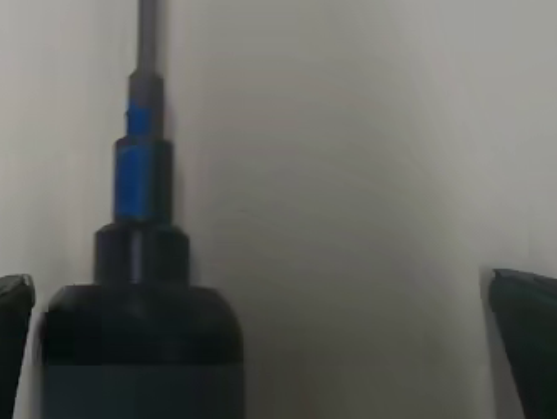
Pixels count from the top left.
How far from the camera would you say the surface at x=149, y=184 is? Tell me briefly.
Roughly 4.0 inches.

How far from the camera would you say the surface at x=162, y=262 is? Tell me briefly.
Roughly 3.8 inches.

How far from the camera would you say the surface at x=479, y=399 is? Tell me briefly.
Roughly 4.1 inches.

